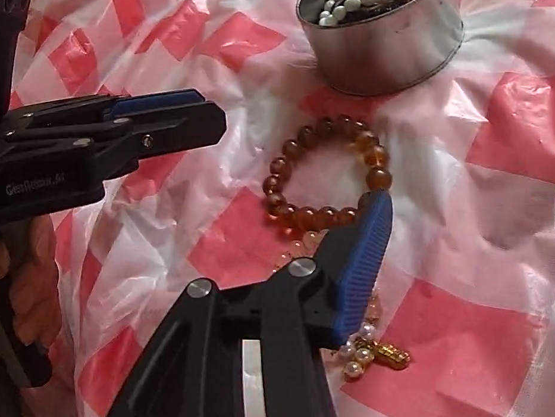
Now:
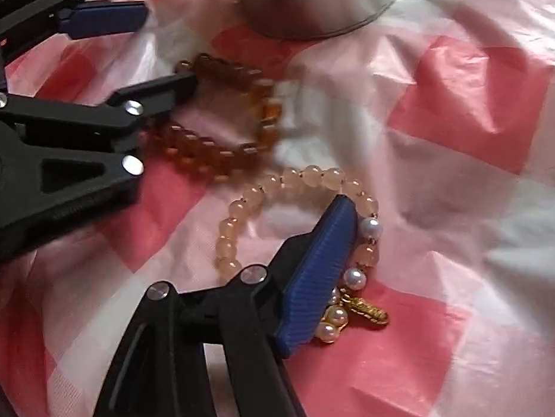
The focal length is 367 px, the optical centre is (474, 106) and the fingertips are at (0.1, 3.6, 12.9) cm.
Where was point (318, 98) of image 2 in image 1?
[403, 145]
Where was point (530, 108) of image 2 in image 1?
out of view
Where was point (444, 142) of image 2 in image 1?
[518, 171]
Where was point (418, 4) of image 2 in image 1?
[482, 45]
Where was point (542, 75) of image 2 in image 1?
out of view
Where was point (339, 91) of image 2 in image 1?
[420, 136]
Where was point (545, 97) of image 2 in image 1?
out of view
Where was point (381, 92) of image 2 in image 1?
[458, 132]
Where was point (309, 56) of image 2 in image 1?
[390, 108]
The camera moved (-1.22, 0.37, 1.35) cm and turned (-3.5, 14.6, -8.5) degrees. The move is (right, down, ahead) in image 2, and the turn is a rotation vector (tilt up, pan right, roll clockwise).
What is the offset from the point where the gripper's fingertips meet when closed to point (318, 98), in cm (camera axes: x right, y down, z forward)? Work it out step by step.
Same point in image 1: (403, 145)
Lens distortion: too large to triangulate
Depth by eye ≈ 14.0 cm
Right of the camera ≈ -6.4 cm
Down from the camera ≈ -0.3 cm
Offset = (right, down, depth) - fingertips = (-6.4, -0.3, 14.0) - (0.1, 3.6, 12.9) = (-6.5, -3.9, 1.1) cm
Would closing now pinch that exact spot? no
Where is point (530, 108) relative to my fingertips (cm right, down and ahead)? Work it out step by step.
Same point in image 1: out of view, so can't triangulate
Depth by eye ≈ 14.5 cm
Right of the camera = (x - centre x) × depth / focal length = (530 - 474) × 14.5 / 367 = 2.2 cm
Down from the camera = (y - centre y) × depth / focal length = (108 - 106) × 14.5 / 367 = 0.1 cm
Offset = (right, down, depth) - fingertips = (2.2, 0.1, 14.5) - (0.1, 3.6, 12.9) = (2.1, -3.5, 1.6) cm
Would closing now pinch that exact spot? no
